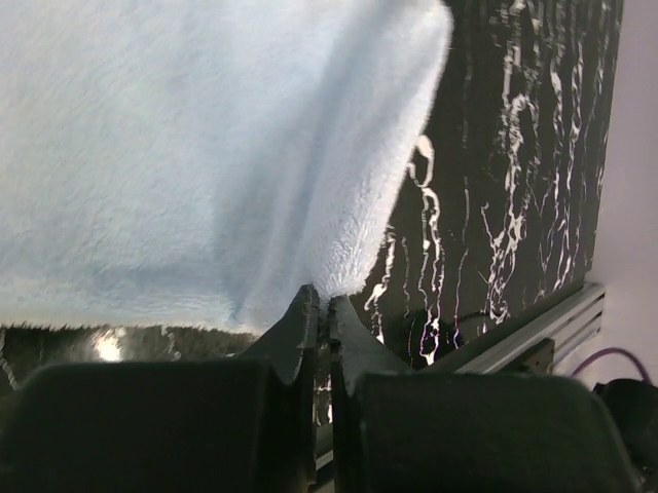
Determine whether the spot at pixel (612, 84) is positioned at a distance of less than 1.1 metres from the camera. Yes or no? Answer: Yes.
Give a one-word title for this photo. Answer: Laundry
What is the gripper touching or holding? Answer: the edge of a pale blue cloth
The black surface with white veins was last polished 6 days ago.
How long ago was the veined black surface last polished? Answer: 6 days ago
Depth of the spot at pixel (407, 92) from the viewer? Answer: 0.160 metres.
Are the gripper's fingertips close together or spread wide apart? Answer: close together
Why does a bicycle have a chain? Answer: It carries the turning force from the pedals to the rear wheel.
